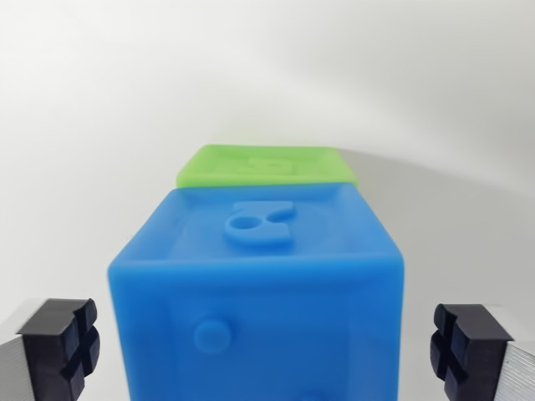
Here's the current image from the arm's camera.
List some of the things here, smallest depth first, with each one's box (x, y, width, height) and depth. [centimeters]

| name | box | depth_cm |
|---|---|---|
| blue toy block | [109, 184, 294, 217] | 7.9 |
| green toy block | [176, 145, 181, 42] | 13.9 |

